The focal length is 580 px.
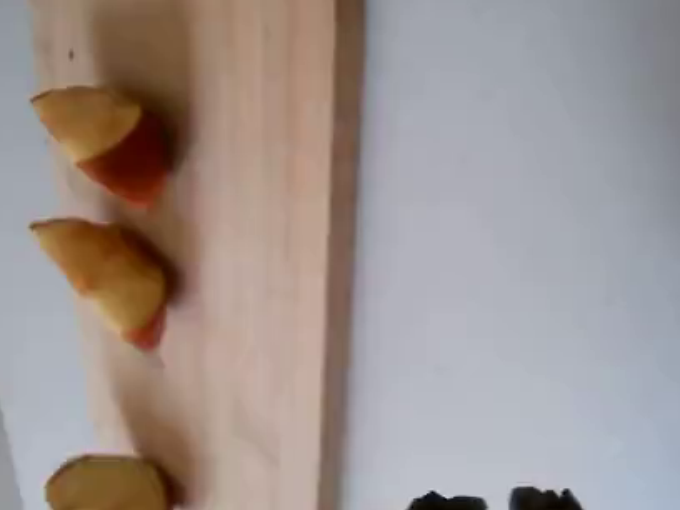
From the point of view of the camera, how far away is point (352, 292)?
0.405 feet

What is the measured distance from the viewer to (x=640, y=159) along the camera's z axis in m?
0.077

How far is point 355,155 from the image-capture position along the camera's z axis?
0.112 m

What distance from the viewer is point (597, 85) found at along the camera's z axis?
79 millimetres

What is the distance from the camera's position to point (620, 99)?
0.077 m

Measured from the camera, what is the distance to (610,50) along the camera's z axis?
7.7 cm

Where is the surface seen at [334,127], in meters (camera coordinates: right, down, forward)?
(-0.001, -0.023, 0.107)

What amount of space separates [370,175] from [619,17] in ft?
0.165

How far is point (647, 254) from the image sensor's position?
0.080 meters

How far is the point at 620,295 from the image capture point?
0.084m

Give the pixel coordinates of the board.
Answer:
(264, 167)

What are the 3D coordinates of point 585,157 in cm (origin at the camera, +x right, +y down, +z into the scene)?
(3.5, -1.4, 8.2)
